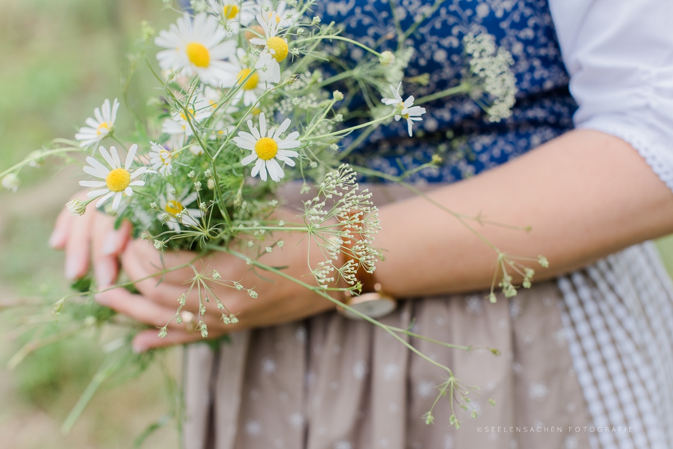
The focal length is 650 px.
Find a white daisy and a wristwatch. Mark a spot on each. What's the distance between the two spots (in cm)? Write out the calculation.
White daisy: pixel (196, 49), depth ≈ 33.7 cm
Wristwatch: pixel (367, 293), depth ≈ 44.3 cm
Gap across the image ≈ 16.6 cm
Depth gap = 44.3 - 33.7 = 10.6 cm
Distance = sqrt(gap across the image^2 + depth gap^2) = sqrt(16.6^2 + 10.6^2) = 19.7 cm
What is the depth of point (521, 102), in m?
0.476
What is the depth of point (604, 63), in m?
0.410
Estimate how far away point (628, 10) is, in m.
0.390
